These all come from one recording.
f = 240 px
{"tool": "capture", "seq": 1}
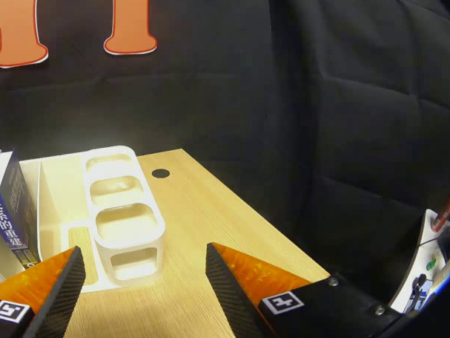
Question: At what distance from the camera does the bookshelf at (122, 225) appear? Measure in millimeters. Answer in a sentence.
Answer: It's about 304 mm away.

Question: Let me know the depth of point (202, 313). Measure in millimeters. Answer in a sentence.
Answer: The camera is 315 mm from point (202, 313).

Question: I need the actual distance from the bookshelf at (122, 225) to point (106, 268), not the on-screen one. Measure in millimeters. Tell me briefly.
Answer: 89 mm or so.

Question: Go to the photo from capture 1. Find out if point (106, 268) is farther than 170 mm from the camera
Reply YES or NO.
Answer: YES.

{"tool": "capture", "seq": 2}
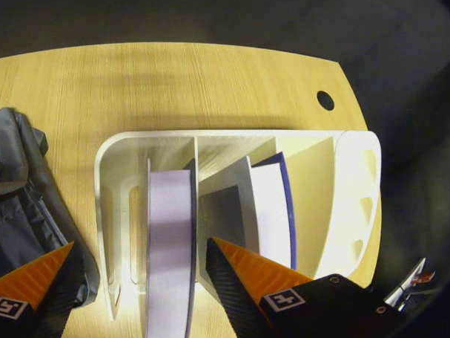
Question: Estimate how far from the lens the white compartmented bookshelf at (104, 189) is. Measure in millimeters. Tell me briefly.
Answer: About 199 mm.

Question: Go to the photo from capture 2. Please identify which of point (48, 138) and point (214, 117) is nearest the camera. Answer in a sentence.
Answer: The closer one is point (48, 138).

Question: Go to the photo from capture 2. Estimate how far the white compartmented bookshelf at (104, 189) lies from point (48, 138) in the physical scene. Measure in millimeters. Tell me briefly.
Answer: About 233 mm, straight-line.

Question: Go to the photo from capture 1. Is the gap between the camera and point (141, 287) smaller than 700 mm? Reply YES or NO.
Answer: YES.

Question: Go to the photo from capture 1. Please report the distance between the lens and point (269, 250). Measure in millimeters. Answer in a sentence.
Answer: It's roughly 476 mm from the lens.

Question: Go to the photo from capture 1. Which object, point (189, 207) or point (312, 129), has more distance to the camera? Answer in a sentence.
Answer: Point (312, 129), it's more distant.

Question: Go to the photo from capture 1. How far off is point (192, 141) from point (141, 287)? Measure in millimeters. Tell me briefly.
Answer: 652 mm

